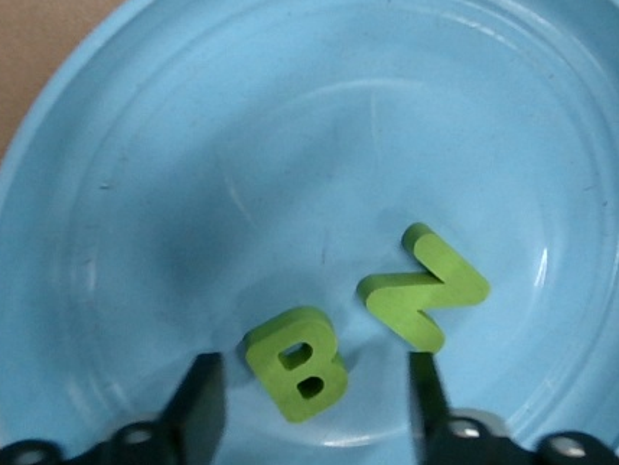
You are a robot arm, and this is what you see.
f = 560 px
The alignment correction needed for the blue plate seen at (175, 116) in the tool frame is 3.3 centimetres left and 7.7 centimetres up.
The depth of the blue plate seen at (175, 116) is 13.8 centimetres.
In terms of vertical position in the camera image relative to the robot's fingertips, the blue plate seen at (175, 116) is further up.
